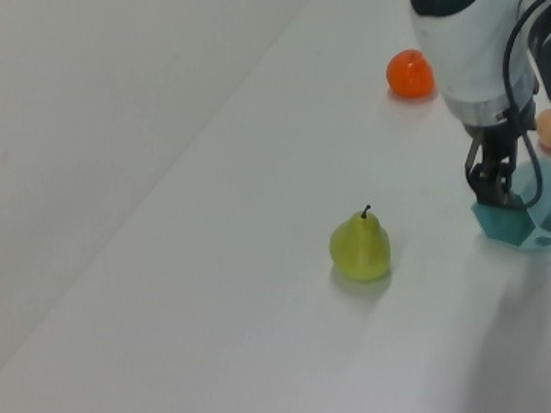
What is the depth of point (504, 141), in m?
0.914
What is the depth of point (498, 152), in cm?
93.3
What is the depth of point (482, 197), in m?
0.968
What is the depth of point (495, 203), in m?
0.961
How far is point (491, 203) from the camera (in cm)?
96.8
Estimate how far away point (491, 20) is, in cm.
74.7
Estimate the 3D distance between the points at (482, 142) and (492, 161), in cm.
2.4
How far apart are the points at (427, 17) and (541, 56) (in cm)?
9.8
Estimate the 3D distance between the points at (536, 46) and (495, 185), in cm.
21.2
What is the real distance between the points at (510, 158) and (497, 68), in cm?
17.7
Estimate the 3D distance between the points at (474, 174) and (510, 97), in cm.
11.7
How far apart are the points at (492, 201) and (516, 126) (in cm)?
10.3
